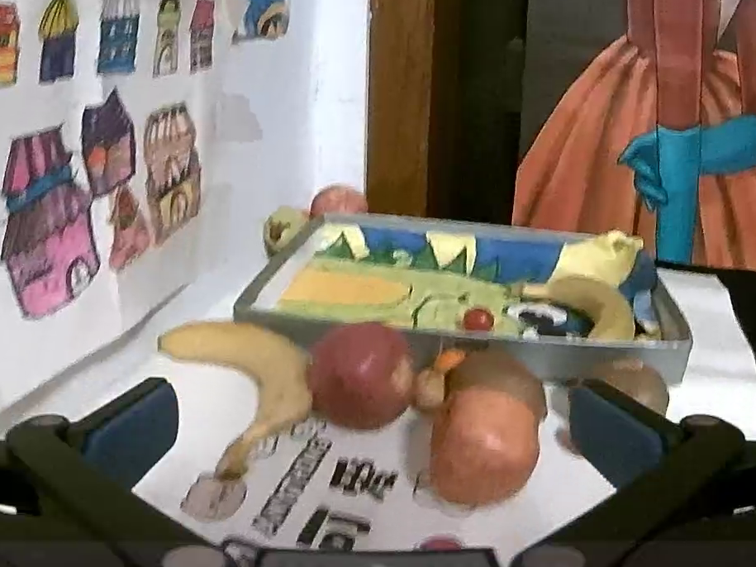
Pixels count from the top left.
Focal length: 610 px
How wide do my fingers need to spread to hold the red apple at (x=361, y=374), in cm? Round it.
7 centimeters
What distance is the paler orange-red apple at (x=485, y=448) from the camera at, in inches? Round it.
12 inches
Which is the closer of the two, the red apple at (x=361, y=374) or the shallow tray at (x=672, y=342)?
the red apple
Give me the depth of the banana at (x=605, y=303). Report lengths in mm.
488 millimeters
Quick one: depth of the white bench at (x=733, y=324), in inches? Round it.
21 inches
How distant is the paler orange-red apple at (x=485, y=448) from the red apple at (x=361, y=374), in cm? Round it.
9 centimeters
